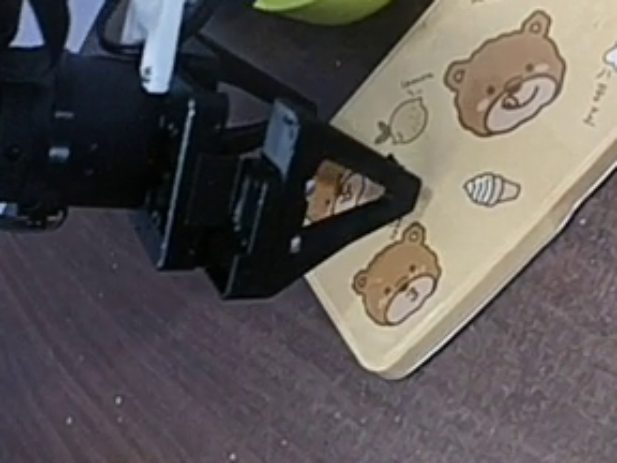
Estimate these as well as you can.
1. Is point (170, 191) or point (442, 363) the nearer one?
Going with point (170, 191).
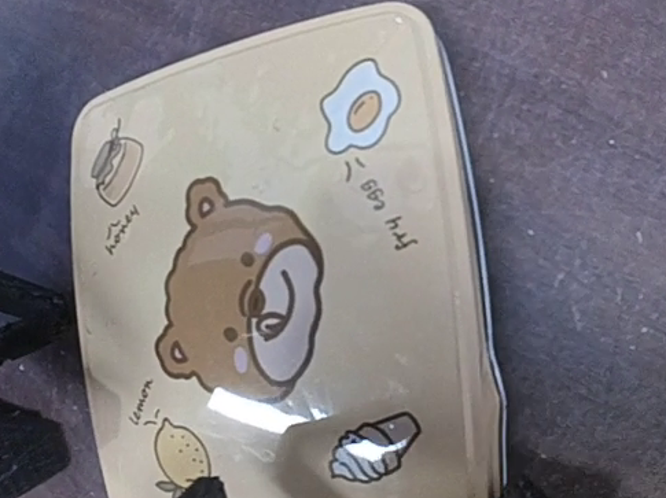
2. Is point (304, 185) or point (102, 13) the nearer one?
Going with point (304, 185).
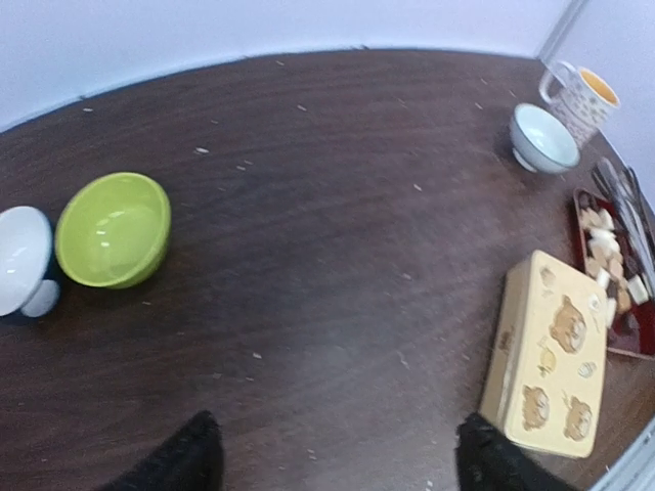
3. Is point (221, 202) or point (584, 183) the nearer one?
Going with point (221, 202).
